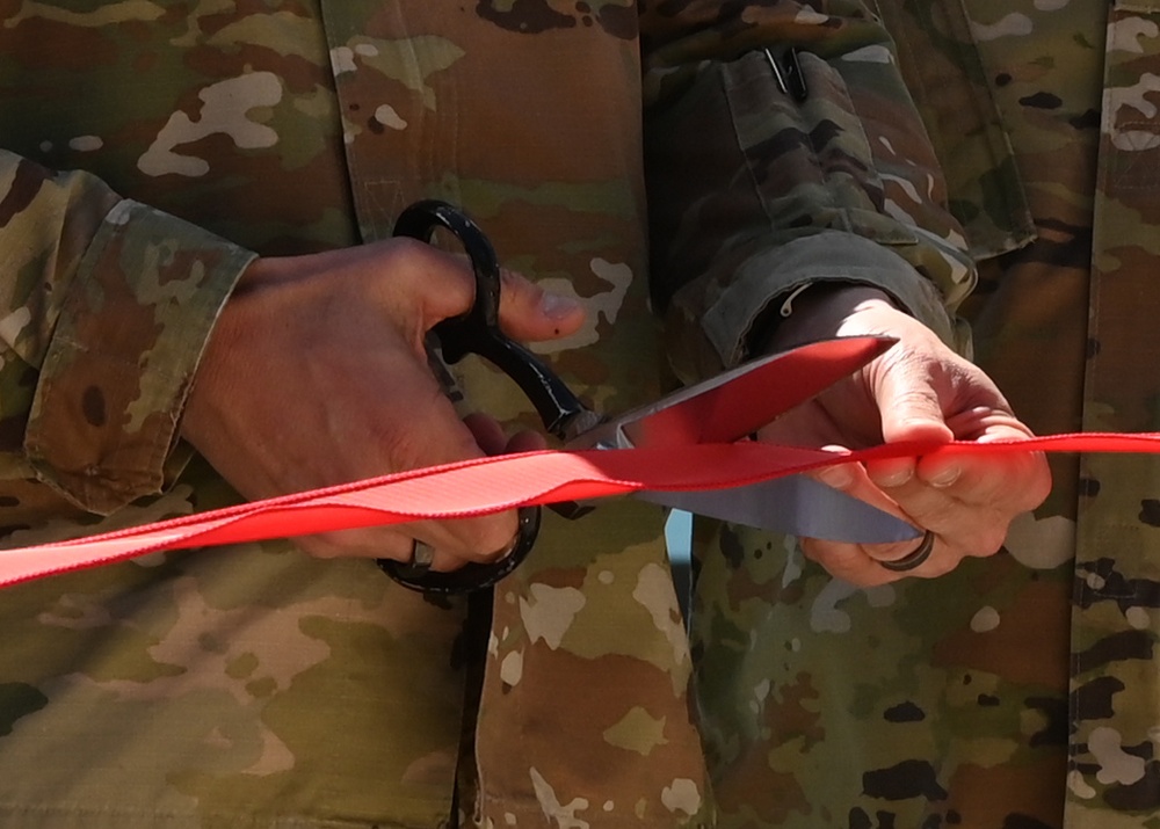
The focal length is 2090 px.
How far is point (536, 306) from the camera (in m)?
0.769
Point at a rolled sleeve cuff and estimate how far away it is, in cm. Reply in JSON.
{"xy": [127, 355], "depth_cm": 74.3}
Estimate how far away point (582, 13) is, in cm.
90.7
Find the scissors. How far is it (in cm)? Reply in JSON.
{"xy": [647, 422], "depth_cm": 73.7}
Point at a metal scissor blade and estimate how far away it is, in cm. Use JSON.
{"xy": [738, 397], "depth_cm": 74.1}
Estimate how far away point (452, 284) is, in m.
0.755
